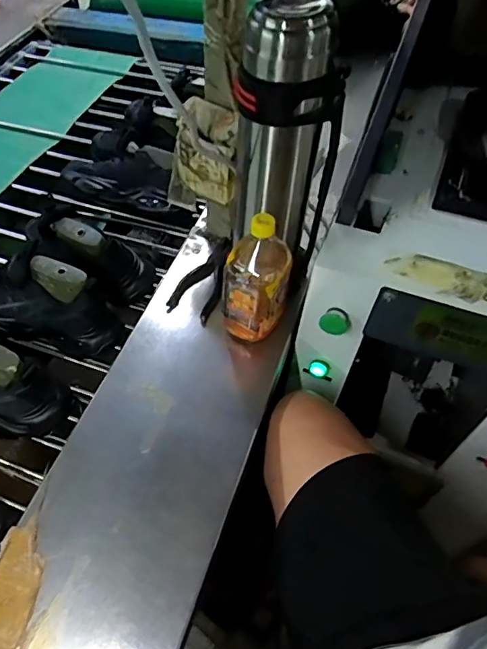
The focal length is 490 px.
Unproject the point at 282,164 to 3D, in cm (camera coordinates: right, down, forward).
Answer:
(4.8, -21.0, 67.1)

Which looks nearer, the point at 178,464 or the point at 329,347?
the point at 178,464

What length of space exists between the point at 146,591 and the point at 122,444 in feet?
0.618

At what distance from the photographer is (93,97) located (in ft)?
4.661

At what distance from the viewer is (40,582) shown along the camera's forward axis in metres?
0.531

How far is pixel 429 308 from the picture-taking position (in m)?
0.664

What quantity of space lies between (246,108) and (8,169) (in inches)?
30.69

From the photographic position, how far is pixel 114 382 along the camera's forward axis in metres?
0.711

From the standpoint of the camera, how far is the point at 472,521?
984 millimetres

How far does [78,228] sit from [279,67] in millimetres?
386

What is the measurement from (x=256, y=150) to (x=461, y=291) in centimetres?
31.9

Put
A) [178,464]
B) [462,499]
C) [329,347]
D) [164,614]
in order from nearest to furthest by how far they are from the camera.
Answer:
[164,614], [178,464], [329,347], [462,499]

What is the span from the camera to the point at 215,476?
2.077 feet

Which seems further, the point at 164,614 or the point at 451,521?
the point at 451,521

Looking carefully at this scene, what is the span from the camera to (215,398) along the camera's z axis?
69.8cm

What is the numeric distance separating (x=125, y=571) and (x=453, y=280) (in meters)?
0.548

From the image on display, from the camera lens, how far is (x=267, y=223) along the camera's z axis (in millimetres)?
646

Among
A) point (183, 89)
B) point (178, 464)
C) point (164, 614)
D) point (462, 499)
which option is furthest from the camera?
point (183, 89)

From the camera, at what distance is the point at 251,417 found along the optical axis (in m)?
0.685

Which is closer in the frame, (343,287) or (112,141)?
(343,287)

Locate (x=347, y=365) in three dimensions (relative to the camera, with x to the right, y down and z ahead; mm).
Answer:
(163, 69, 813)

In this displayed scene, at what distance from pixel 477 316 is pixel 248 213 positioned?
33.7 cm

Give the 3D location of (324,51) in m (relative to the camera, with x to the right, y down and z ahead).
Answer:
(0.088, -0.309, 0.589)
